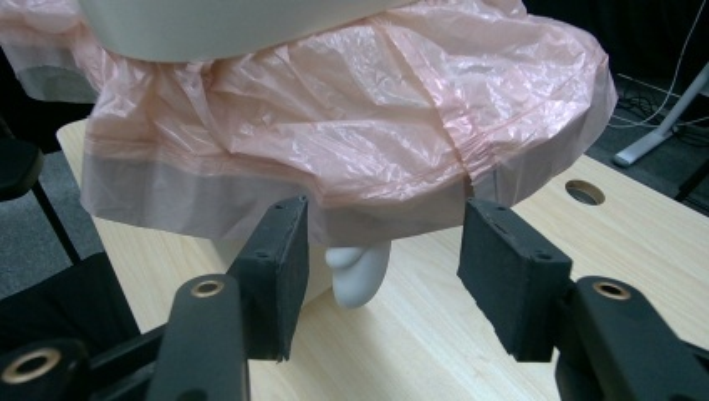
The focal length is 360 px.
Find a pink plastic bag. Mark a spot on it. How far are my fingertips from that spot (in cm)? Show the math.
Where the fingertips would meet: pixel (382, 221), depth ≈ 11.2 cm
Pink plastic bag: pixel (351, 107), depth ≈ 12.7 cm
Ahead = object depth − fingertip depth = 12.7 − 11.2 = 1.5 cm
Right of the fingertips ≈ -0.9 cm
Down from the fingertips ≈ -3.9 cm
Total distance = √(ahead² + right² + down²) = √(1.5² + (-0.9)² + (-3.9)²) = 4.3 cm
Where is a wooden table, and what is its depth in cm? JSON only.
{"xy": [402, 343], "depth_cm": 32.4}
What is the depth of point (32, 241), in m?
1.13
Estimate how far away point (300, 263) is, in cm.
8.5
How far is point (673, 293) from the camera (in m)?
0.38
